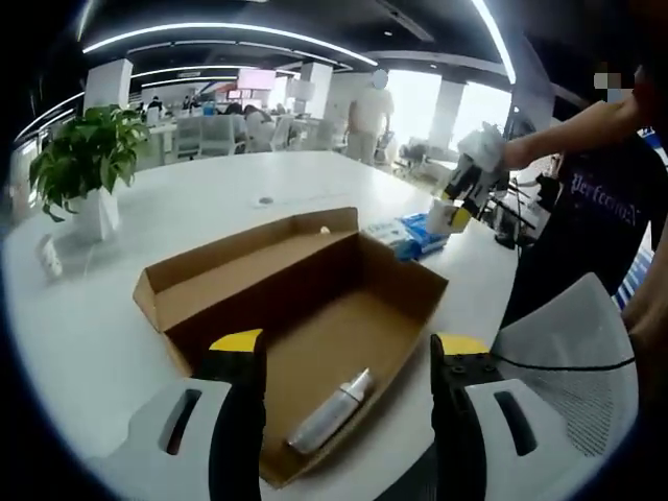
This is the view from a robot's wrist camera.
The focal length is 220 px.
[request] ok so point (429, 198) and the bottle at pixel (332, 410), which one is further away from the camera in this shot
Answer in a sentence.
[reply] Of point (429, 198) and the bottle at pixel (332, 410), the one with the larger depth is point (429, 198).
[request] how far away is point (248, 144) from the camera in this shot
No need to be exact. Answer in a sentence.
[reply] Along the camera's viewing axis, point (248, 144) is 223 centimetres out.
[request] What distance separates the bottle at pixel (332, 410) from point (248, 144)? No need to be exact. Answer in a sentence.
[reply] The distance separating the bottle at pixel (332, 410) and point (248, 144) is roughly 267 centimetres.
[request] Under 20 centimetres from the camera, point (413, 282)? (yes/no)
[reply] No.
